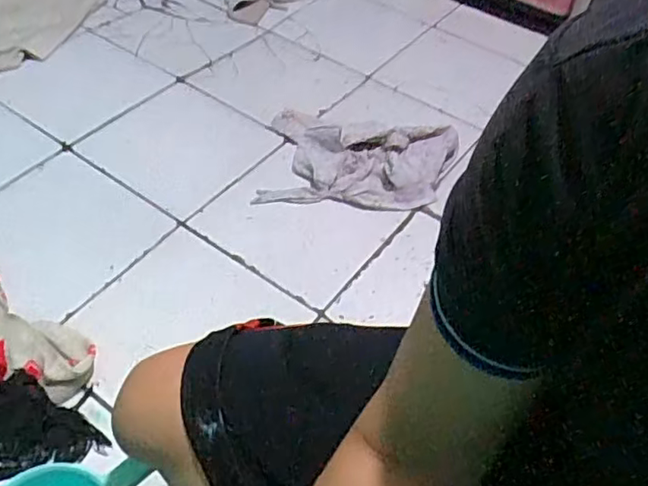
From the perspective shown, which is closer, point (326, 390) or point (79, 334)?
point (326, 390)

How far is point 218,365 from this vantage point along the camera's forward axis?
20.57 inches

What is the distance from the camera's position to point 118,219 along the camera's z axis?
1119 millimetres

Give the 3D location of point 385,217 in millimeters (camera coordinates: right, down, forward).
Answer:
(113, -47, 1089)

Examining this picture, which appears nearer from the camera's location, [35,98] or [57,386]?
[57,386]

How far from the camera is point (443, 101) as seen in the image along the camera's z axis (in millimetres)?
1365

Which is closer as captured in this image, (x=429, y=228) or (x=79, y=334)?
(x=79, y=334)

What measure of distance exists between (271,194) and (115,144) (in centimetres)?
34.9

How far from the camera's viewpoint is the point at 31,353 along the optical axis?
0.815 meters

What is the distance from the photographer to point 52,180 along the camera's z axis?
1103 millimetres

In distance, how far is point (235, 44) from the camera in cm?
150.2

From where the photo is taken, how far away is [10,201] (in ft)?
3.588

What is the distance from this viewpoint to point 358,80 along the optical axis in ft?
4.739

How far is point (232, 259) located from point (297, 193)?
0.199 meters

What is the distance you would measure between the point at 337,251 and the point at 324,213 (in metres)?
0.103

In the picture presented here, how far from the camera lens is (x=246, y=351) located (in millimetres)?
537

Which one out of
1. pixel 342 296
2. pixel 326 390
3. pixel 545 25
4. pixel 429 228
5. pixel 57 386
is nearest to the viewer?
pixel 326 390

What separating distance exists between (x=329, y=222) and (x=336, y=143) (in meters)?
0.211

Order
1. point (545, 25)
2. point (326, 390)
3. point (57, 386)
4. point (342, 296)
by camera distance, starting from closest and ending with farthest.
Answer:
point (326, 390)
point (57, 386)
point (342, 296)
point (545, 25)

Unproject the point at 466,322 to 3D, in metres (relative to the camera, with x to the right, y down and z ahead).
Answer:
(0.099, 0.055, 0.410)

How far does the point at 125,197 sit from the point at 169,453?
27.11 inches

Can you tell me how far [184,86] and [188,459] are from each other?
975 mm

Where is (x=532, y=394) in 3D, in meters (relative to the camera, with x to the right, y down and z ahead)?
(0.155, 0.112, 0.438)
